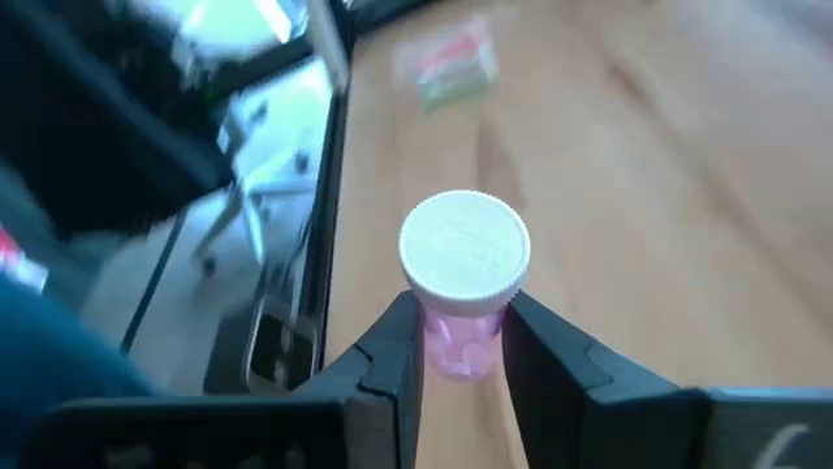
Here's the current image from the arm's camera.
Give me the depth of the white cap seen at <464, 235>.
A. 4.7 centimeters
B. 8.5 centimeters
B.
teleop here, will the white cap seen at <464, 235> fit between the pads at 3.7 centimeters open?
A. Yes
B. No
A.
